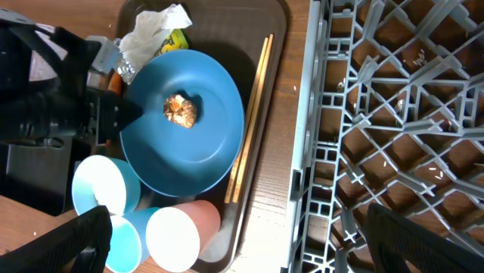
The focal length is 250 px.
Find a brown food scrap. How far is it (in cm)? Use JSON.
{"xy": [178, 107], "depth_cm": 36.4}
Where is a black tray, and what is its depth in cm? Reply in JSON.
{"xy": [234, 23], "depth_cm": 36.1}
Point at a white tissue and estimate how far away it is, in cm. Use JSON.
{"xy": [141, 42], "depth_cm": 39.0}
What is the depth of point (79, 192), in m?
0.418
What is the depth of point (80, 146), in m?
0.444
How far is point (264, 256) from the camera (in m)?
0.342
